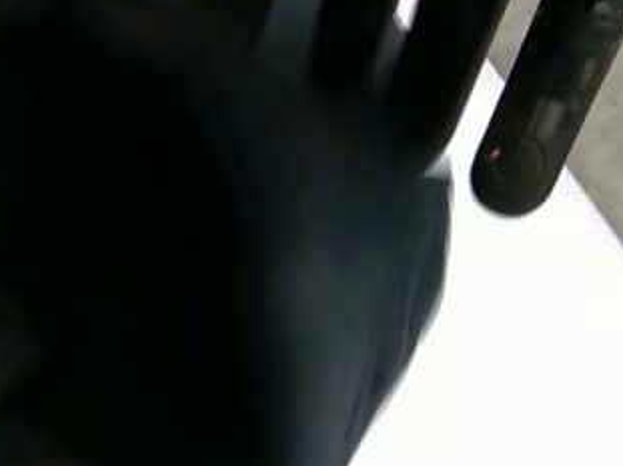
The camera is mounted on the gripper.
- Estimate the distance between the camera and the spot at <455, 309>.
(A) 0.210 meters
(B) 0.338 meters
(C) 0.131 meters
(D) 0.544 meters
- (B)
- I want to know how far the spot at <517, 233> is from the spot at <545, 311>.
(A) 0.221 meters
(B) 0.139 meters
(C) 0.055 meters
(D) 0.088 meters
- (C)
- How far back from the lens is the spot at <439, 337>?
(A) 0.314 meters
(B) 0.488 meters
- (A)
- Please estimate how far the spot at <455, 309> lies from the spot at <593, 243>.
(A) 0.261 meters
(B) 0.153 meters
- (A)
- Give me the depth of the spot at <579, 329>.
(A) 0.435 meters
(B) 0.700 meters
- (A)
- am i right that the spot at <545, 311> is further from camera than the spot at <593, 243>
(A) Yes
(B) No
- (B)
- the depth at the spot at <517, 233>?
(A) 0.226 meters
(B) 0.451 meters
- (B)
